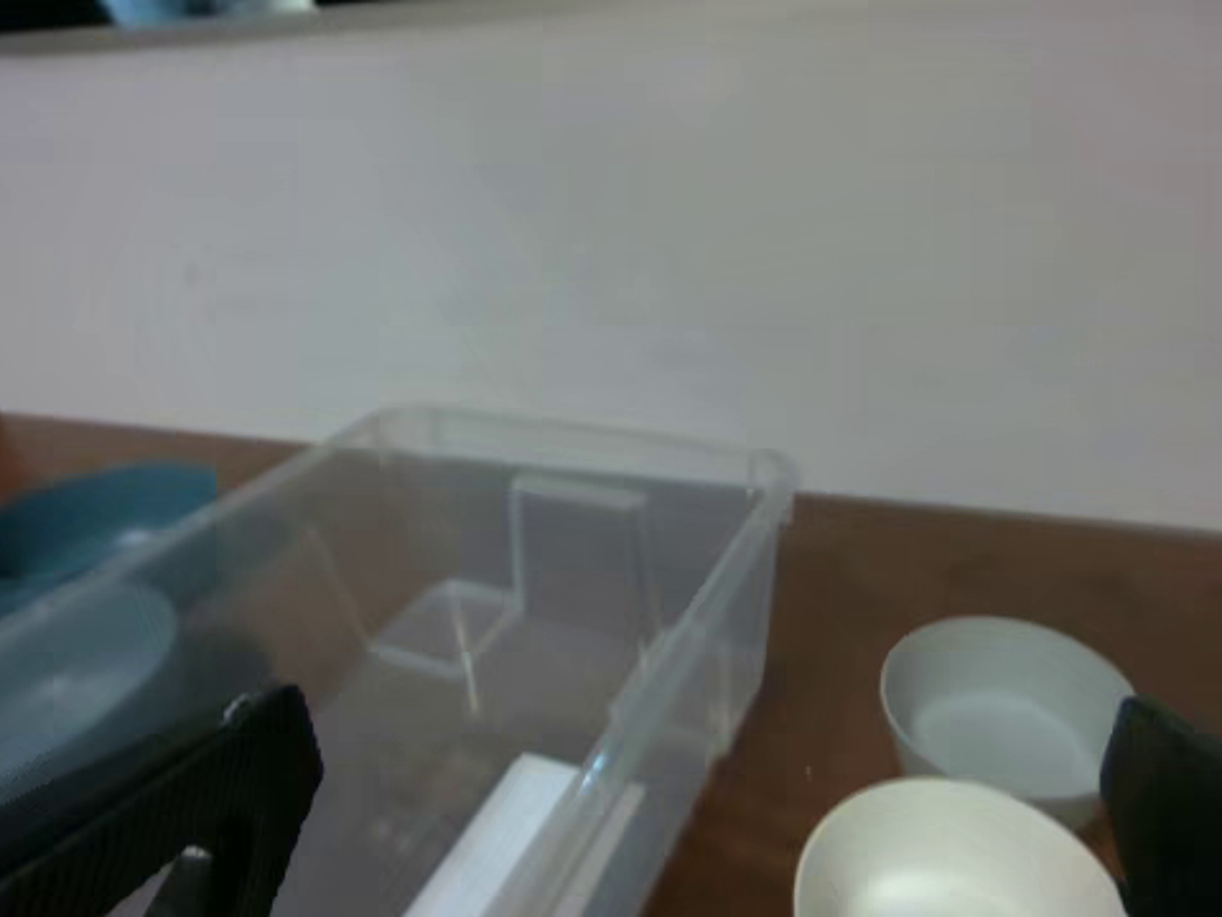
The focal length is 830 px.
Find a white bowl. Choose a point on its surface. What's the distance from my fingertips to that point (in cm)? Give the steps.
Where the fingertips would meet: at (696, 758), depth ~ 9.5 cm
White bowl: at (927, 849), depth ~ 33.9 cm
Ahead = object depth - fingertip depth = 33.9 - 9.5 = 24.4 cm
Right of the fingertips ~ 9.5 cm
Down from the fingertips ~ 12.8 cm
Total distance = sqrt(ahead**2 + right**2 + down**2) = sqrt(24.4**2 + 9.5**2 + 12.8**2) = 29.1 cm
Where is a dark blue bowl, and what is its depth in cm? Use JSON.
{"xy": [70, 523], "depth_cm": 60.9}
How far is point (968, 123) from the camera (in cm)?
50.9
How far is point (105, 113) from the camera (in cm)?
68.9
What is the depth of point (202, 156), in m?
0.681
